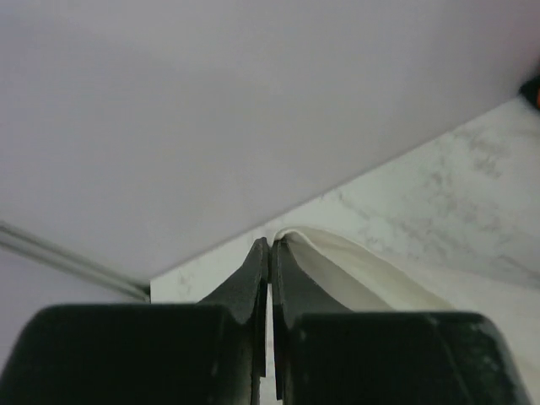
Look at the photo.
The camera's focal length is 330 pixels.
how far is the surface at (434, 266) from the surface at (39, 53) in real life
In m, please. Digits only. 0.617
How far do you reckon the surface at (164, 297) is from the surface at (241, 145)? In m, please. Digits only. 0.409
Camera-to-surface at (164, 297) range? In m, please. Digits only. 0.738
